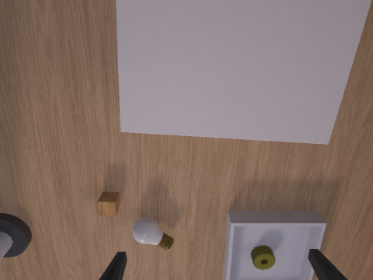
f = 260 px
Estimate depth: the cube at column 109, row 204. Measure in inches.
That's 17 inches.
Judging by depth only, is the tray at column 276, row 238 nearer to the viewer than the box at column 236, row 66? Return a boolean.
False
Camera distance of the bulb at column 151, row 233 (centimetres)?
The depth is 45 centimetres.
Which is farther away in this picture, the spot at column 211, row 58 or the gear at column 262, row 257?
The gear at column 262, row 257 is more distant.
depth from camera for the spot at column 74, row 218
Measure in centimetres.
Looks like 49 centimetres.
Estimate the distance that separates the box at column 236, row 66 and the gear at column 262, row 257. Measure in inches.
Somewhere around 15 inches.
